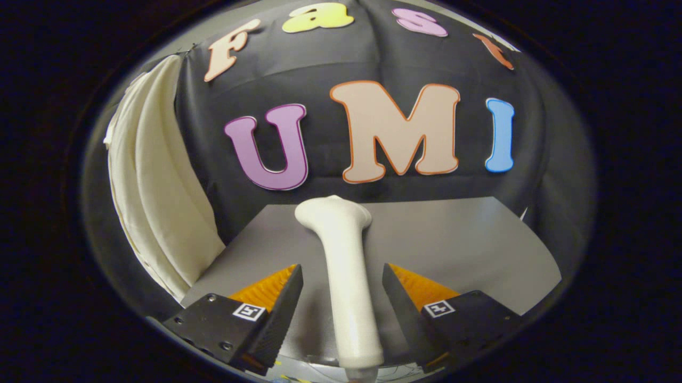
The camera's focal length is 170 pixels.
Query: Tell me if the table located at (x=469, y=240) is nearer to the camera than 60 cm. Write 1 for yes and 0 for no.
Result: 1
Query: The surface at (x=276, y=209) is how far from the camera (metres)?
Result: 0.390 m
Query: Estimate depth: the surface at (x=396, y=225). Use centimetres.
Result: 30.7 cm
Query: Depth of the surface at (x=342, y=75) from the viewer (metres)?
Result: 0.333 m
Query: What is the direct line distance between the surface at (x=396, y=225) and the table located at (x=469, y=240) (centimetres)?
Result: 14.6 cm
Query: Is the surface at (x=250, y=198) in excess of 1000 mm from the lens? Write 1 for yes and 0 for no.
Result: 0
